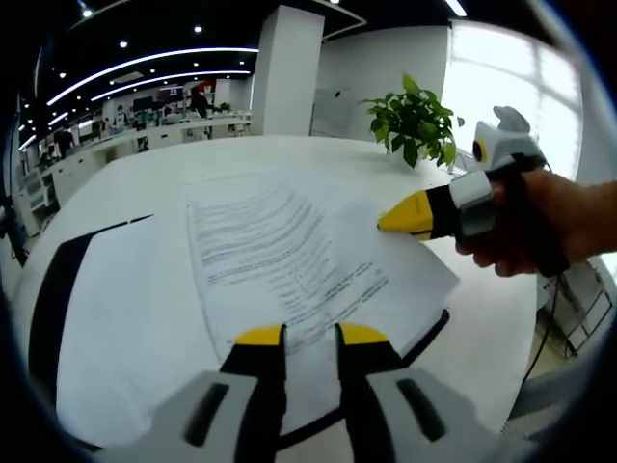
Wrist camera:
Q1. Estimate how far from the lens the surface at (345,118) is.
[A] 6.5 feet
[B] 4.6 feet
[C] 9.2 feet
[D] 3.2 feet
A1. [C]

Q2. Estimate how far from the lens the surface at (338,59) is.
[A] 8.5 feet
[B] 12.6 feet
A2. [A]

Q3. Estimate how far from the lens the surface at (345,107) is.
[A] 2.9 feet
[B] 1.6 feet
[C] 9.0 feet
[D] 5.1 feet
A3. [C]

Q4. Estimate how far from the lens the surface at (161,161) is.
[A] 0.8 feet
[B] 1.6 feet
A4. [B]

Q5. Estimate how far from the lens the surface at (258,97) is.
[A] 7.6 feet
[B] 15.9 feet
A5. [A]

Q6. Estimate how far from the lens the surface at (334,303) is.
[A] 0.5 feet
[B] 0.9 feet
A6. [A]

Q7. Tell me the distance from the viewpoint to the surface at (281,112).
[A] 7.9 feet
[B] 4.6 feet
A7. [A]

